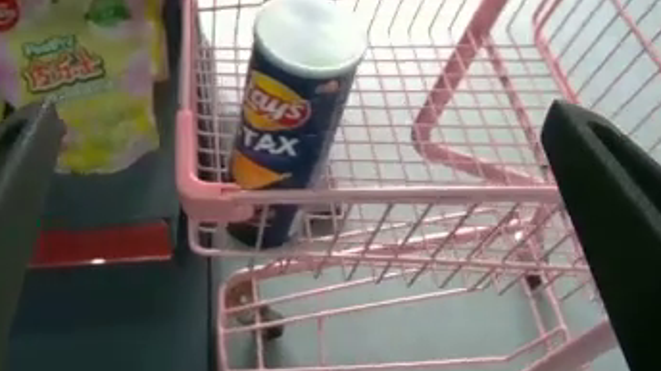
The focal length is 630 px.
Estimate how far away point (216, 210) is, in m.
0.41
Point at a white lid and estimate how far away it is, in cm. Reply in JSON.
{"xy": [310, 35], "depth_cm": 37.2}
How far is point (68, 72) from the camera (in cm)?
61.0
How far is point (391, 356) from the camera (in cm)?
108.1
